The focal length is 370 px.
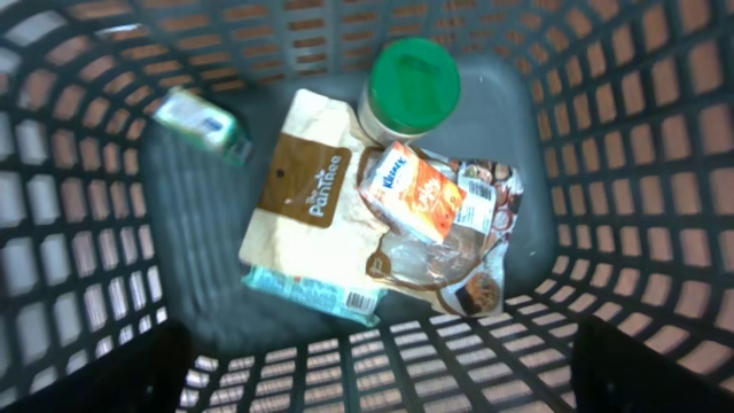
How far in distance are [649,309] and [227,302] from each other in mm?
331

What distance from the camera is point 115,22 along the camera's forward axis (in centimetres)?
21.2

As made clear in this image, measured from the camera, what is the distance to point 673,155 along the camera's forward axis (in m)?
0.234

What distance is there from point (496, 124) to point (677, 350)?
22.8cm

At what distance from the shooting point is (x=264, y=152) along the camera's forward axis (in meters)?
0.339

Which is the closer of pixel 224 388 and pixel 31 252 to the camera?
pixel 31 252

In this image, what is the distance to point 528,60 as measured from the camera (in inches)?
12.93

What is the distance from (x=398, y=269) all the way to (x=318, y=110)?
0.499ft

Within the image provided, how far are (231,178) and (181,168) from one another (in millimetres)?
43

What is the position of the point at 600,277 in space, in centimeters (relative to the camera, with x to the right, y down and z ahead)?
(18.8, 5.6, 30.0)

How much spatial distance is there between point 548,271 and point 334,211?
0.704 feet

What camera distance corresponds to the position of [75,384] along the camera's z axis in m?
0.065

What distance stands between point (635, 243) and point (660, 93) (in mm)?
107

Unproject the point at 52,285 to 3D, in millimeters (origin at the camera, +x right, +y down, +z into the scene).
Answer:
(-180, 44, 210)

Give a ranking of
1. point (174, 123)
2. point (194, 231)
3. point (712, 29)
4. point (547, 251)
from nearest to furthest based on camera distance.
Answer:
point (712, 29) < point (174, 123) < point (194, 231) < point (547, 251)

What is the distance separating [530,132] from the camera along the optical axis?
1.186 ft

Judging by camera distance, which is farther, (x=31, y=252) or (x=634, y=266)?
(x=634, y=266)

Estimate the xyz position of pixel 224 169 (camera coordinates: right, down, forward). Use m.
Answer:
(-0.130, -0.034, 0.334)

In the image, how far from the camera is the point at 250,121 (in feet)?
1.103

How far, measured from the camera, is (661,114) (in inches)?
9.30

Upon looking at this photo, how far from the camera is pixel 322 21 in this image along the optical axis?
25.1 cm

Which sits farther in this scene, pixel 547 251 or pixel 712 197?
pixel 547 251

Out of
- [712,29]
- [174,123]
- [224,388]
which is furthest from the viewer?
[224,388]
